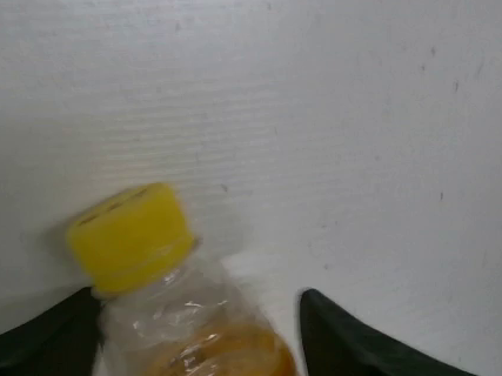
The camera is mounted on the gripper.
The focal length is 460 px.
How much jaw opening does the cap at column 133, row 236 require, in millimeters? 31 mm
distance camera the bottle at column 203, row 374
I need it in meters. 0.119 m
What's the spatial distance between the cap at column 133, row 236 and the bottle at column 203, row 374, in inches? 1.6 in
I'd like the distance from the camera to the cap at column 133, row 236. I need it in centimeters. 12.2 cm
